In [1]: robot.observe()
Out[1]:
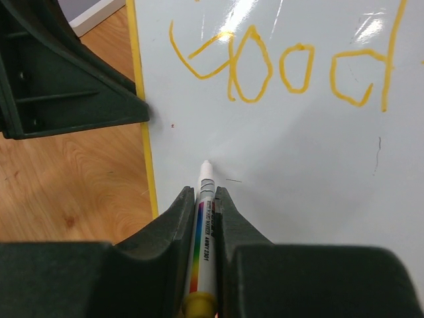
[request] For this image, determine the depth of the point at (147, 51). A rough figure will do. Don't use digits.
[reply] Eighteen centimetres
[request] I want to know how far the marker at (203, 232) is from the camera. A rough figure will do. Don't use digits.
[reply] Ten centimetres
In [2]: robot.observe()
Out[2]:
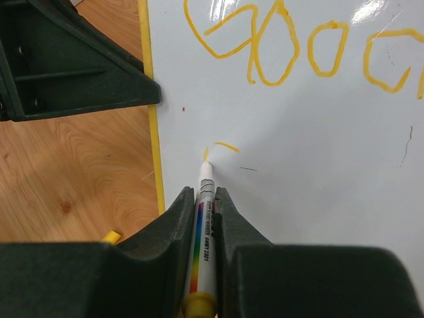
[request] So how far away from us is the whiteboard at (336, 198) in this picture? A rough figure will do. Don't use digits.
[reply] Eighteen centimetres
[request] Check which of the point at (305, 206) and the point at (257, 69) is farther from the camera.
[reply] The point at (305, 206)
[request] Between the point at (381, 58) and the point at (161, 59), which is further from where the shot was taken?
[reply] The point at (161, 59)
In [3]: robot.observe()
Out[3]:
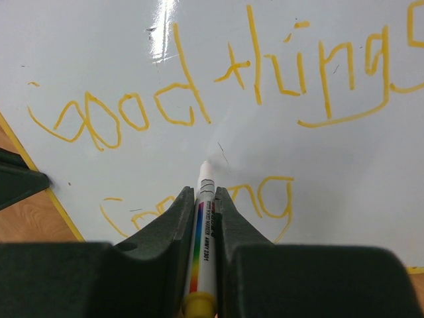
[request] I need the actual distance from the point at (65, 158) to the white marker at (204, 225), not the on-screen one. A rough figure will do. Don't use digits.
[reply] Sixteen centimetres
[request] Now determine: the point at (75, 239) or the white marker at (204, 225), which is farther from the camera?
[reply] The point at (75, 239)
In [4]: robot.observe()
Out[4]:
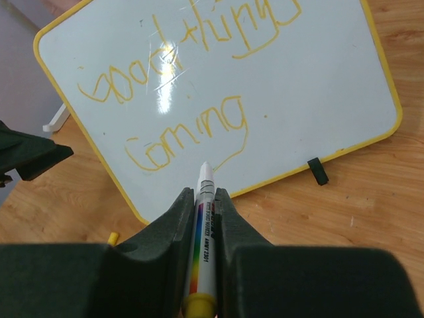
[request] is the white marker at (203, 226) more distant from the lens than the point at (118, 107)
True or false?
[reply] False
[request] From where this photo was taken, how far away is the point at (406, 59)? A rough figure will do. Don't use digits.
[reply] Thirty-seven centimetres
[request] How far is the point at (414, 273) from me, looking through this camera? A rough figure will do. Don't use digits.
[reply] Twenty-six centimetres
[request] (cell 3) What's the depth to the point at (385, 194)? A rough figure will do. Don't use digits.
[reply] Twenty centimetres
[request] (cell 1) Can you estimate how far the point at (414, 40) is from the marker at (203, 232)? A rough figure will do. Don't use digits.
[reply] Fourteen centimetres
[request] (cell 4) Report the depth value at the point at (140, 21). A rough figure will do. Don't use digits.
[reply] Thirty-one centimetres
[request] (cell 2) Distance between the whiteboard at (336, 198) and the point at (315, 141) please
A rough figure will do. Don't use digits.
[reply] Four centimetres
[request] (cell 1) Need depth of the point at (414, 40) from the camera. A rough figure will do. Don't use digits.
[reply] Fourteen centimetres
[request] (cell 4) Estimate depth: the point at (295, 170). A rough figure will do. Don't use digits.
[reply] Thirty-three centimetres
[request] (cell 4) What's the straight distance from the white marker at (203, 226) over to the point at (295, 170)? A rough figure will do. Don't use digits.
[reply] Twenty-five centimetres
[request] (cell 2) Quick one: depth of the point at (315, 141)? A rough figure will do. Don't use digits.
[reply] Seventeen centimetres
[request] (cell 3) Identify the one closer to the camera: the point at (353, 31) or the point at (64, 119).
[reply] The point at (353, 31)
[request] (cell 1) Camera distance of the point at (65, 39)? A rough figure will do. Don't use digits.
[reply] Twenty centimetres
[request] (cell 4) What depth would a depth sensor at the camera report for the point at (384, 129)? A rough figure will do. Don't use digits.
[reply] Thirty centimetres
